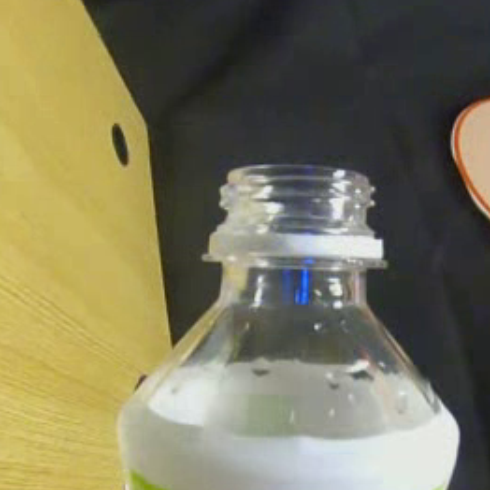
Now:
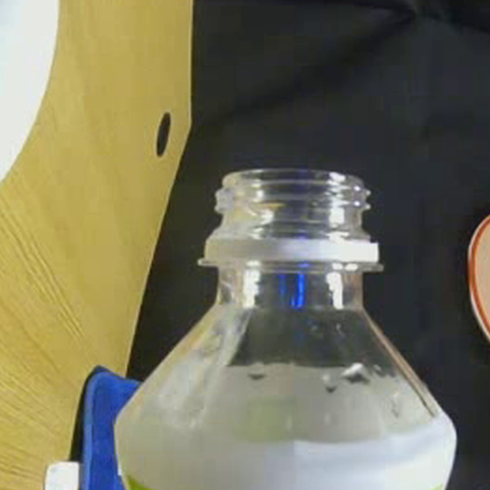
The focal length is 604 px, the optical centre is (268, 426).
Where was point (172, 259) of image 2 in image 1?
[179, 256]
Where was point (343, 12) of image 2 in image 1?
out of view
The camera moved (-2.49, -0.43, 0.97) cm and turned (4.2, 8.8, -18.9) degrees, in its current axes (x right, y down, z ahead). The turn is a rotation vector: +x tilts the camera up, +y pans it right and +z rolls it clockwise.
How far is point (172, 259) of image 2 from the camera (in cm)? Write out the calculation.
In image 1: (179, 256)
Lens distortion: too large to triangulate
Depth by eye ~ 62.8 cm
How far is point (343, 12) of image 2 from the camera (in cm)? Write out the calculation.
In image 1: out of view, so can't triangulate
Depth by eye ~ 71.5 cm
